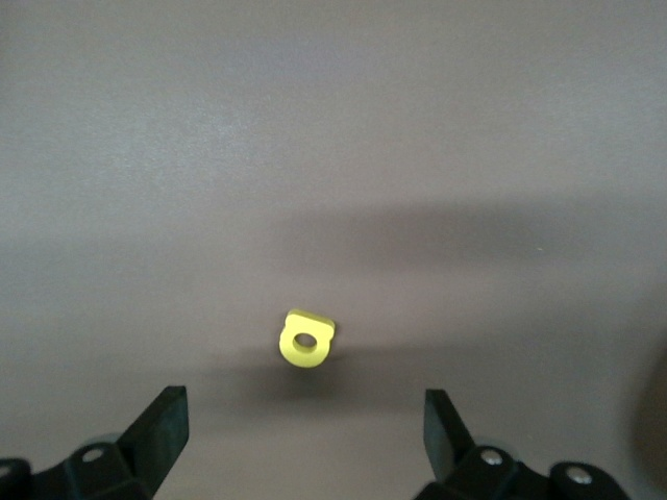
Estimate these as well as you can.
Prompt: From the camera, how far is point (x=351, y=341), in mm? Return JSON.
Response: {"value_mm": 201}

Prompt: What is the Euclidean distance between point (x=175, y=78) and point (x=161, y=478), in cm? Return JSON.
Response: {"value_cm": 16.4}

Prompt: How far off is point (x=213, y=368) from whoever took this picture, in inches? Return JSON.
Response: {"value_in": 8.1}

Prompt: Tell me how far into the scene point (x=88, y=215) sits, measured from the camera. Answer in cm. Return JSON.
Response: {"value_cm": 19.6}

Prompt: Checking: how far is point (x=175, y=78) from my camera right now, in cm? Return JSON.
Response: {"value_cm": 18.5}

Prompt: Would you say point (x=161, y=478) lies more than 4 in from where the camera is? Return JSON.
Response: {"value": true}

